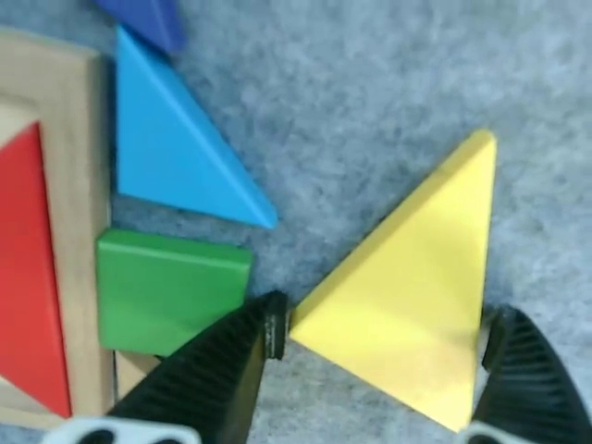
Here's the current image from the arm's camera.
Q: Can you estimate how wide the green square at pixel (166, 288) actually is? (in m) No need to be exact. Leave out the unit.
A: 0.03
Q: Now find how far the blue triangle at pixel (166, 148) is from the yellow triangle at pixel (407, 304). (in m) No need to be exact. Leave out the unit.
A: 0.06
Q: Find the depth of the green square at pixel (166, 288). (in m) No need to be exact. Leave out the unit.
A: 0.10
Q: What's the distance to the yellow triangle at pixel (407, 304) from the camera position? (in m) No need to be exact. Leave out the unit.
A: 0.10
